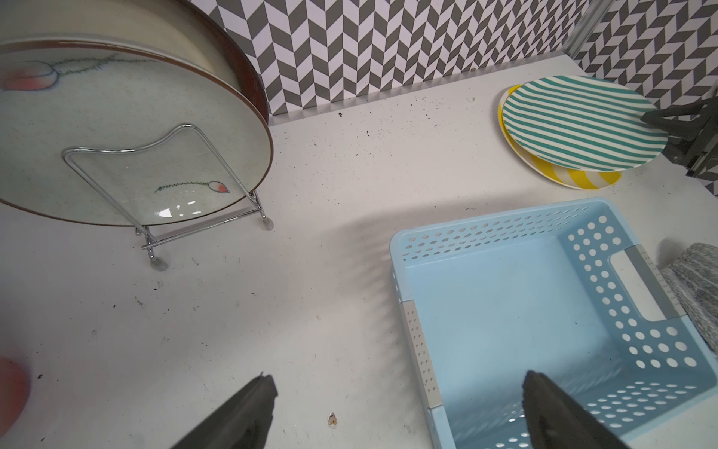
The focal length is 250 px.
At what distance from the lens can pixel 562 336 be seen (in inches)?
12.75

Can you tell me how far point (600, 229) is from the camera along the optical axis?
32.6 cm

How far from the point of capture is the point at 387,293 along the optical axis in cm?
31.3

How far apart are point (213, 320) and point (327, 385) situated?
0.141m

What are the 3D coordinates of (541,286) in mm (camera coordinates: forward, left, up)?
(348, -226, -63)

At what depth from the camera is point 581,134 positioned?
1.571 feet

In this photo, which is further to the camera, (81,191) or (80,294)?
(80,294)

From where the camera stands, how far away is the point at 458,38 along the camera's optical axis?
0.464 meters

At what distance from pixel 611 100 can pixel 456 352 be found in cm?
57.9

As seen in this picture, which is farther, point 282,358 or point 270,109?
point 270,109

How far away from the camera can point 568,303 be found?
343mm

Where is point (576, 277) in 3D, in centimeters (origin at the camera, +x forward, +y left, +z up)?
(36.1, -28.4, -5.2)

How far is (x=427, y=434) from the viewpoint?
0.851ft

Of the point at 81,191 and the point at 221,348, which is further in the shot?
the point at 221,348

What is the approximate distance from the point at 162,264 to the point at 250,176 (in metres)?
0.148

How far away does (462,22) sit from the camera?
44.3 centimetres

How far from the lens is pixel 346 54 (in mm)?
386

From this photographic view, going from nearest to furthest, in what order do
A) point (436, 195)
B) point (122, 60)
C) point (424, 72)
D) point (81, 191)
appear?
point (122, 60), point (81, 191), point (436, 195), point (424, 72)

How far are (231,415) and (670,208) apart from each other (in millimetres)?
687

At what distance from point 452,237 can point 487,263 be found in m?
0.093

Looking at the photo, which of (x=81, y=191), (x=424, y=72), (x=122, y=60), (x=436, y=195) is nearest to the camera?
(x=122, y=60)

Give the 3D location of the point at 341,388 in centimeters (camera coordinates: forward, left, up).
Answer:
(26.5, 3.7, -14.9)

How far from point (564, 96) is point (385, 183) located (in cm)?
44.4
